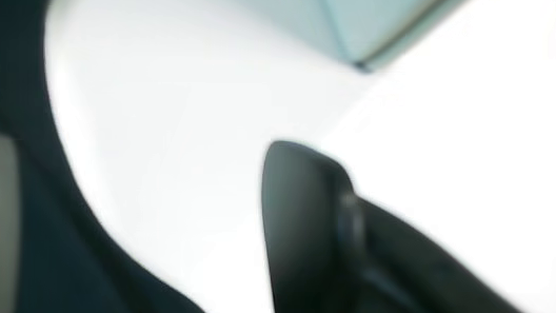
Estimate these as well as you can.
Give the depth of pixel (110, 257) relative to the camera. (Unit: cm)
In camera coordinates, pixel (110, 257) has a depth of 19.5cm.
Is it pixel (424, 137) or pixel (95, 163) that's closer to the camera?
Pixel (424, 137) and pixel (95, 163) differ in depth, and the closer of them is pixel (95, 163).
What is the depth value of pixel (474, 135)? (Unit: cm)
The distance from the camera to pixel (474, 135) is 29.5cm.
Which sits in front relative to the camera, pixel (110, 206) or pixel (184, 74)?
Weighing pixel (110, 206) against pixel (184, 74) for camera distance, the nearer is pixel (110, 206).
